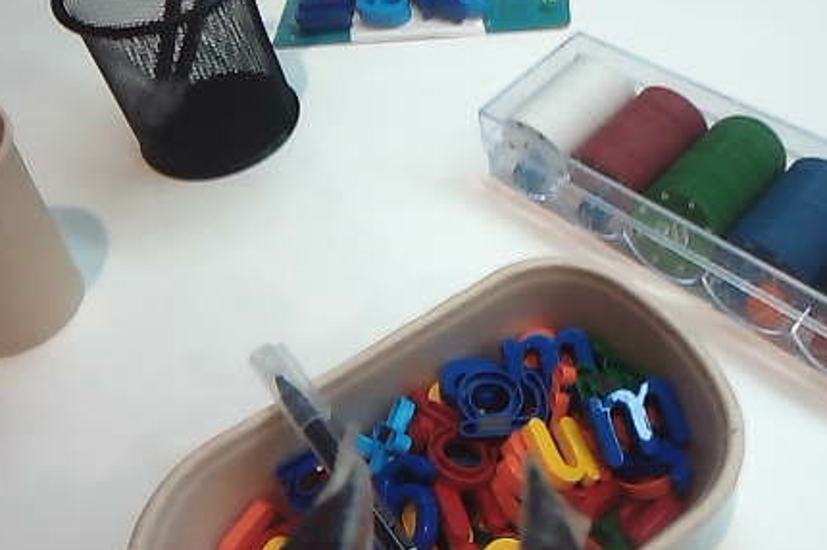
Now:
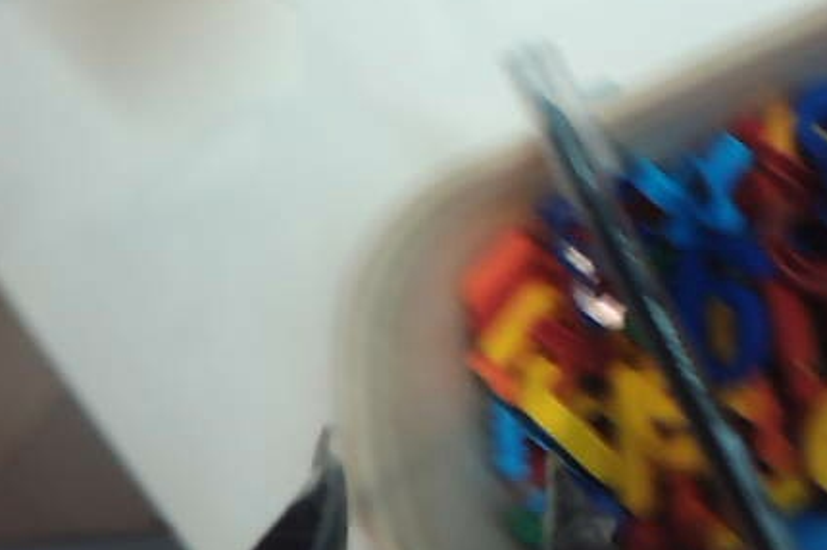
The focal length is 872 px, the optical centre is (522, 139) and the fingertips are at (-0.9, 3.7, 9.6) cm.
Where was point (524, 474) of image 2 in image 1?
out of view
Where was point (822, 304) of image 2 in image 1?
[466, 492]
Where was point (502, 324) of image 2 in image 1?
out of view
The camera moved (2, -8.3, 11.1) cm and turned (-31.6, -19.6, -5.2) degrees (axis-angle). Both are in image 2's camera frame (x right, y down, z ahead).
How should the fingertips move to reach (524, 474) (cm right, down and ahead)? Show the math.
Match in image 1: out of view, so can't triangulate
Depth by eye ≈ 20.4 cm
Right of the camera = (x − centre x) × depth ÷ focal length = (524 − 522) × 20.4 ÷ 872 = 0.0 cm
Down from the camera = (y − centre y) × depth ÷ focal length = (474 − 139) × 20.4 ÷ 872 = 7.8 cm
Offset = (right, down, depth) − fingertips = (0.0, 7.8, 20.4) − (-0.9, 3.7, 9.6) = (0.9, 4.1, 10.8) cm
Is that point where the fingertips would close? no
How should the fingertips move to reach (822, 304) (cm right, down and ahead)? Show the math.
Match in image 1: (466, 492)
Lens distortion: small
With the camera's turn undone = (466, 492) rotated by (31.6, 19.6, 5.2) degrees = (763, -1)
Parallax in y = -1 − 304 = -305 px
Pixels from centre = -1 − 139 = -140 px
Depth = (focal length × move down − pixels from centre × move ahead) ÷ parallax = (872 × (-8.3) − (-140) × 11.1) ÷ (-305) = (-7237.6 − (-1554)) ÷ (-305) = -5683.6 ÷ (-305) = 18.6 cm
Right of the camera = (x − centre x) × depth ÷ focal length = (822 − 522) × 18.6 ÷ 872 = 6.4 cm
Down from the camera = (y − centre y) × depth ÷ focal length = (304 − 139) × 18.6 ÷ 872 = 3.5 cm
Offset = (right, down, depth) − fingertips = (6.4, 3.5, 18.6) − (-0.9, 3.7, 9.6) = (7.3, -0.2, 9.0) cm
Is that point where the fingertips would close? no
